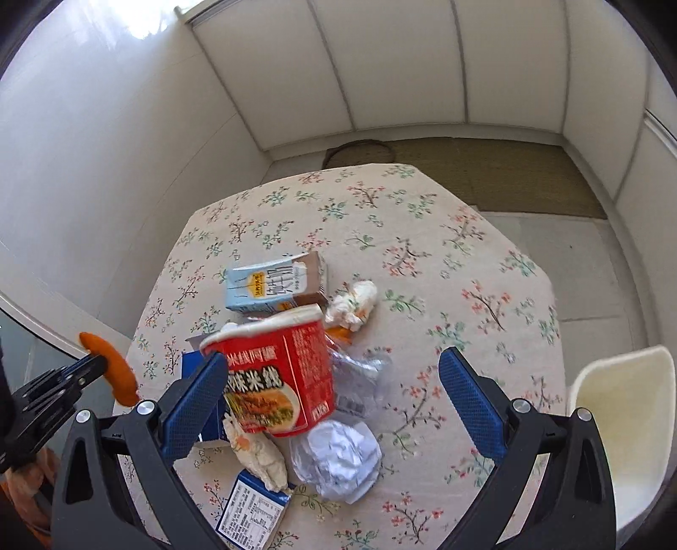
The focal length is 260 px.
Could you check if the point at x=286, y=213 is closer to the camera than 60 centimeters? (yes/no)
yes
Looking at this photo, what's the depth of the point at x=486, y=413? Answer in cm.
Looks like 6.3 centimeters.
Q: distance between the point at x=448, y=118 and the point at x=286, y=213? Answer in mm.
725 millimeters
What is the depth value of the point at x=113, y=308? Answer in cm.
42.7 centimeters from the camera.
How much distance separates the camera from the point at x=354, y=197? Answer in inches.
Roughly 13.7 inches.
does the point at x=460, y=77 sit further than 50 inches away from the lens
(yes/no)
no
